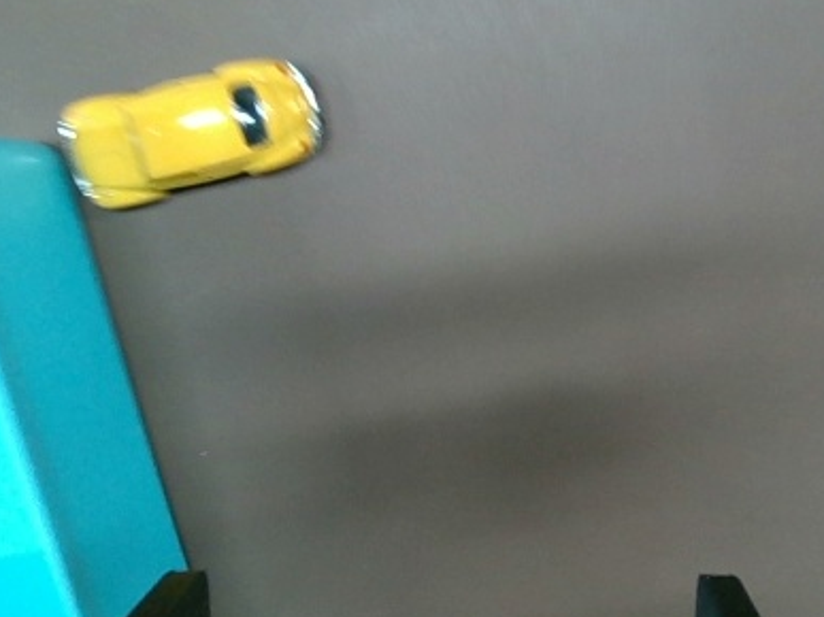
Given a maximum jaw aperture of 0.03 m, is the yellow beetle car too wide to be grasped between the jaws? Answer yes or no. Yes
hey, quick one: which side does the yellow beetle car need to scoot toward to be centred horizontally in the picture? right
